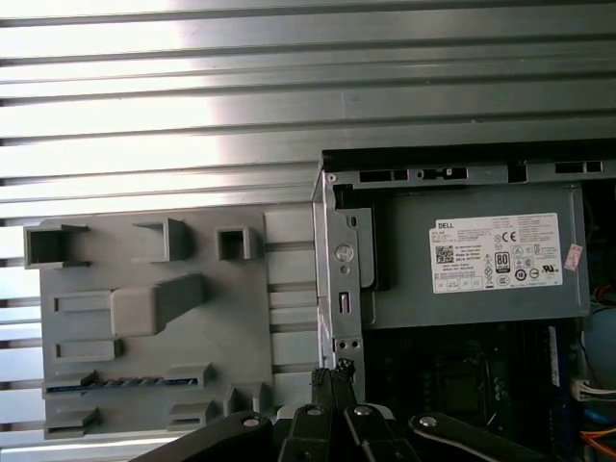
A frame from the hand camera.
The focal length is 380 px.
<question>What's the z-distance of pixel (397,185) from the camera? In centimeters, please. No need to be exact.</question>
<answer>That's 21 cm.</answer>
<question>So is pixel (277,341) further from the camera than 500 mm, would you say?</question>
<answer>no</answer>
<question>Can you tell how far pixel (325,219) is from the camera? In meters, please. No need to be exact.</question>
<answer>It's 0.21 m away.</answer>
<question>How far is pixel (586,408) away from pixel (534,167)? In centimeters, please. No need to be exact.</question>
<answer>approx 26 cm</answer>
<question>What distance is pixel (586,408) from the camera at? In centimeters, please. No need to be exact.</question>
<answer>It's 34 cm away.</answer>
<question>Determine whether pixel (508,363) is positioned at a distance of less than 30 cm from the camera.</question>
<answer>no</answer>
